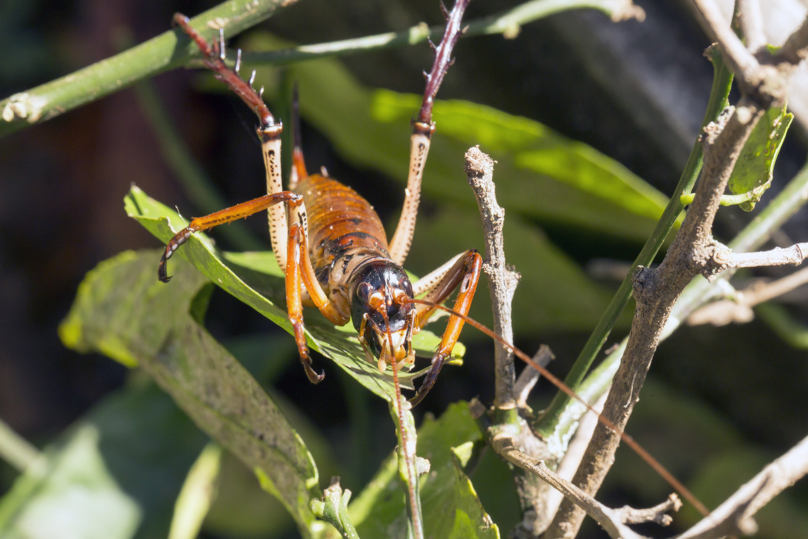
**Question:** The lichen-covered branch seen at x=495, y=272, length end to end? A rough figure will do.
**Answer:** Approx. 4 centimetres

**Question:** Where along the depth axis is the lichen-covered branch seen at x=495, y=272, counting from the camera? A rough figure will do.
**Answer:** Approx. 10 centimetres

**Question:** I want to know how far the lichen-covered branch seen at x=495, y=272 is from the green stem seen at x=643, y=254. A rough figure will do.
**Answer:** Approx. 2 centimetres

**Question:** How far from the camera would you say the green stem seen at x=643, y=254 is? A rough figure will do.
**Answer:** Approx. 10 centimetres

